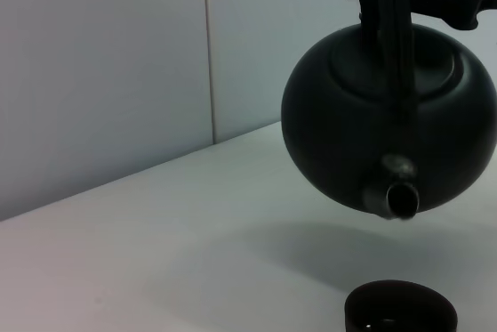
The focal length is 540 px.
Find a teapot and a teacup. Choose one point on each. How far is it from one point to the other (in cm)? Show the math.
Teapot: pixel (391, 131), depth ≈ 25.9 cm
Teacup: pixel (400, 322), depth ≈ 28.1 cm
Gap across the image ≈ 9.9 cm
Depth gap = 28.1 - 25.9 = 2.2 cm
Total distance = sqrt(gap across the image^2 + depth gap^2) = sqrt(9.9^2 + 2.2^2) = 10.1 cm
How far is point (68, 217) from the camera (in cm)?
43.9
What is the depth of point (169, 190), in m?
0.488
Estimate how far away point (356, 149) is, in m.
0.264
